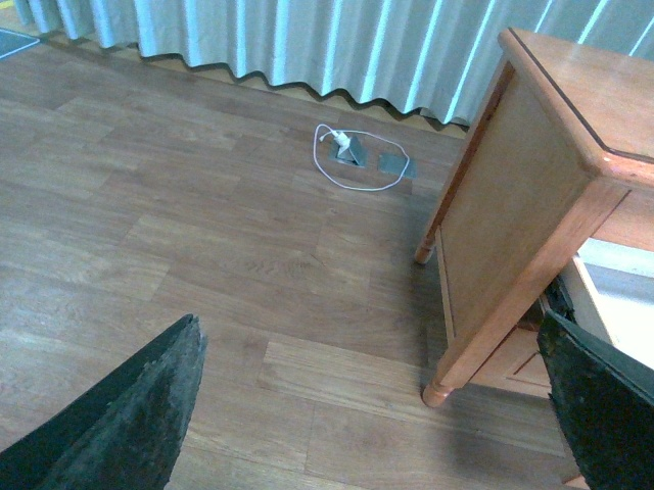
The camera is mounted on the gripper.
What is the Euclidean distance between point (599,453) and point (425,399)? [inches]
Approximately 26.4 in.

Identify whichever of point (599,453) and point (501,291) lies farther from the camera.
Point (501,291).

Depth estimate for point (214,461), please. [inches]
Approximately 23.1 in.

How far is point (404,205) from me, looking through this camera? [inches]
Approximately 45.3 in.

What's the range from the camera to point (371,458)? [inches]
Approximately 24.7 in.

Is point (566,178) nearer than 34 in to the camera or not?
Yep.

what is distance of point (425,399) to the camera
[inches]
Approximately 27.7 in.

